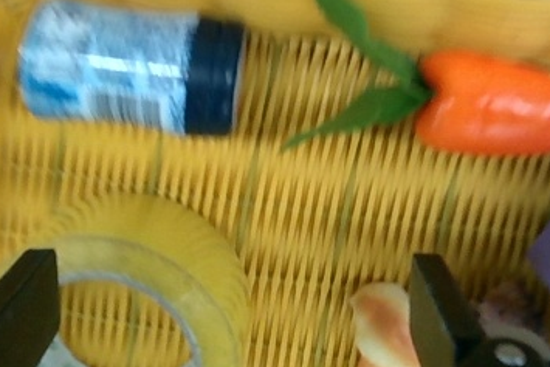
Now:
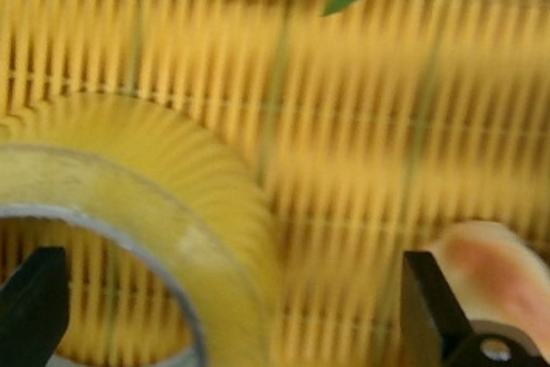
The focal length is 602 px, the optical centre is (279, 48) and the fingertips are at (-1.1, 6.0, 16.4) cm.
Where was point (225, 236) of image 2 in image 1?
[213, 289]
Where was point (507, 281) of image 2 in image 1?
[393, 323]
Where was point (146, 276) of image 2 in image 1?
[157, 315]
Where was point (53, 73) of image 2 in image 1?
[101, 176]
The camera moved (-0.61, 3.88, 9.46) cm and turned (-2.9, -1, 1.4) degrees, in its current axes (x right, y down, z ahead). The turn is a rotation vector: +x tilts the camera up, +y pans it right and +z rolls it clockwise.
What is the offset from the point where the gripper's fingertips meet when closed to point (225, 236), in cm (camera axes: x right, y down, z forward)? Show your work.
Match in image 1: (213, 289)
Lens distortion: small, but the shift is too small to rely on once the turn is undone
Estimated depth ≈ 14.8 cm
Right of the camera = (x - centre x) * depth / focal length = (225 - 279) * 14.8 / 602 = -1.3 cm
Down from the camera = (y - centre y) * depth / focal length = (236 - 48) * 14.8 / 602 = 4.6 cm
From the fingertips = (right, down, depth) - fingertips = (-1.3, 4.6, 14.8) - (-1.1, 6.0, 16.4) = (-0.2, -1.4, -1.6) cm
Between the fingers? maybe
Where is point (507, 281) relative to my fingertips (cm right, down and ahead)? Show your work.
Match in image 1: (393, 323)
Lens distortion: small
Corrected for the turn = (393, 323) rotated by (2.9, 1, -1.4) degrees = (408, 285)
Parallax in x = 408 - 507 = -99 px
Pixels from centre = 408 - 279 = 129 px
Depth = (focal length * move right - pixels from centre * move ahead) / parallax = (602 * (-0.61) - 129 * 9.46) / (-99) = (-367.22 - 1220.34) / (-99) = -1587.56 / (-99) = 16.0 cm
Right of the camera = (x - centre x) * depth / focal length = (507 - 279) * 16.0 / 602 = 6.1 cm
Down from the camera = (y - centre y) * depth / focal length = (281 - 48) * 16.0 / 602 = 6.2 cm
From the fingertips = (right, down, depth) - fingertips = (6.1, 6.2, 16.0) - (-1.1, 6.0, 16.4) = (7.2, 0.2, -0.4) cm
Between the fingers? no
